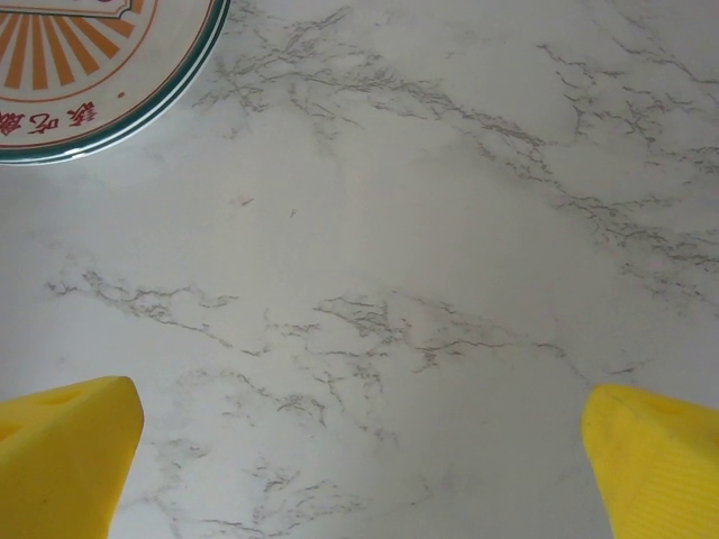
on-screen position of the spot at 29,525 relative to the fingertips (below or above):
below
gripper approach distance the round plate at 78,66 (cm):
17.3
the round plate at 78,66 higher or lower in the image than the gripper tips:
higher
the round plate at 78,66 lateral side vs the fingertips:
left
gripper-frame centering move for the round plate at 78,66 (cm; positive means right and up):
(-14.7, 5.3)
